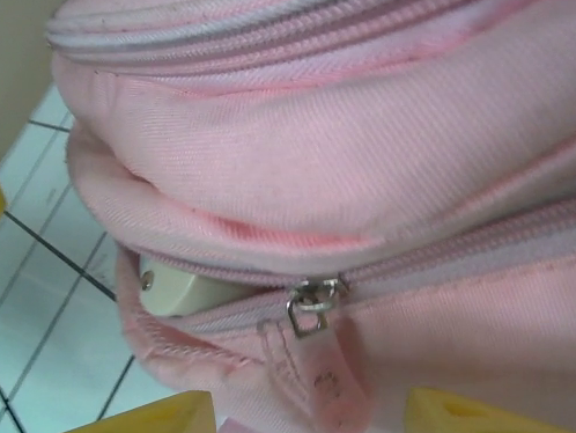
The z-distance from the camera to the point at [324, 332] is 99 mm.
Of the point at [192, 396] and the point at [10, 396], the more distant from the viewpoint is the point at [10, 396].
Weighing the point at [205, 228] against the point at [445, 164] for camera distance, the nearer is the point at [445, 164].
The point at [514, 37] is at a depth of 74 mm.
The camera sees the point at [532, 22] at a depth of 74 mm.
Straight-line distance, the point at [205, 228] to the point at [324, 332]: 36 mm.
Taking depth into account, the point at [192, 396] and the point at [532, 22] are 87 mm apart.
